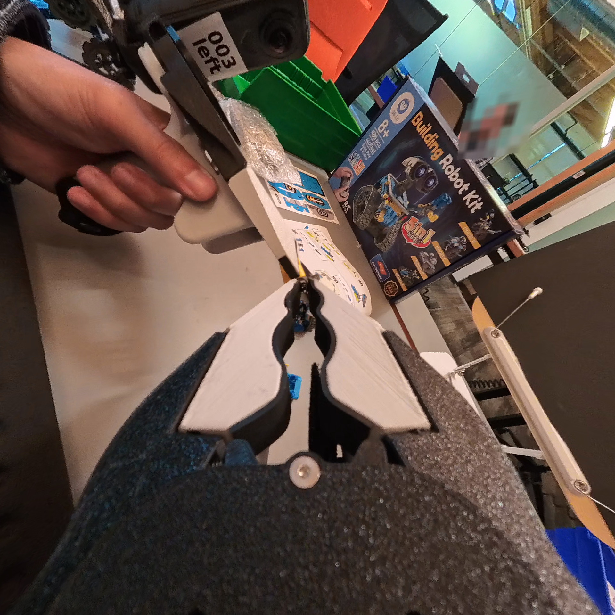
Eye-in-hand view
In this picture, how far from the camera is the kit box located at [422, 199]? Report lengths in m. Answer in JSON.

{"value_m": 0.44}

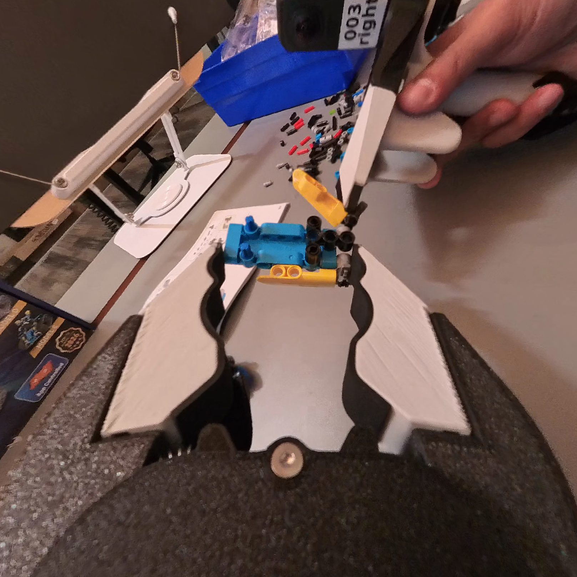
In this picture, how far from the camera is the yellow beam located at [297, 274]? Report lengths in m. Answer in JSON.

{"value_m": 0.14}

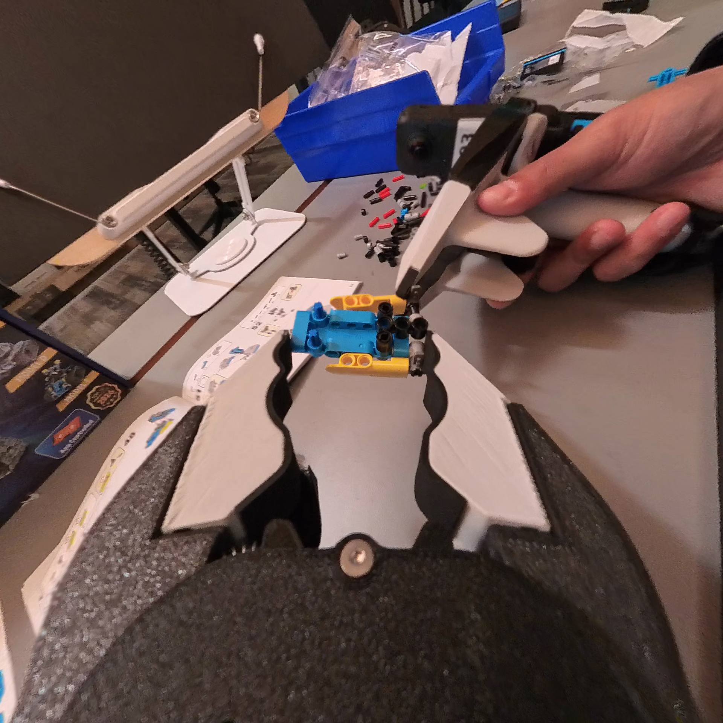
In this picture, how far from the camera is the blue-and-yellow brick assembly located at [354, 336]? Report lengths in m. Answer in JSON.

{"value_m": 0.15}

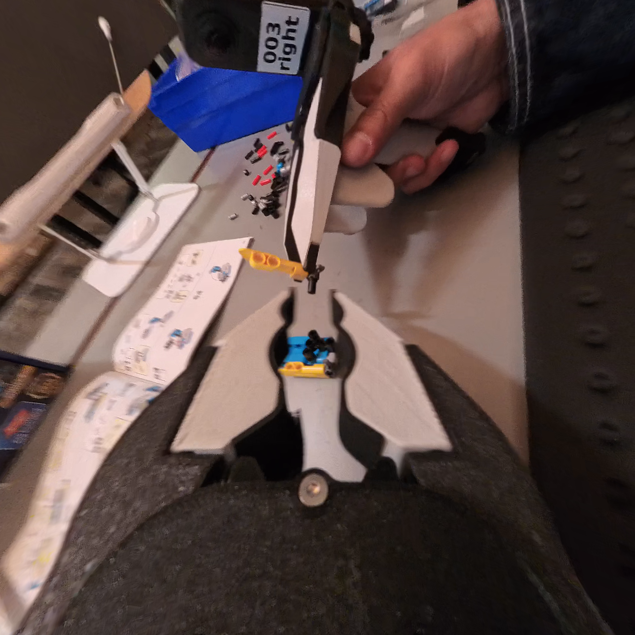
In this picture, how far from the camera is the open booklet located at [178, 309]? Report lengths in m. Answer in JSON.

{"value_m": 0.30}

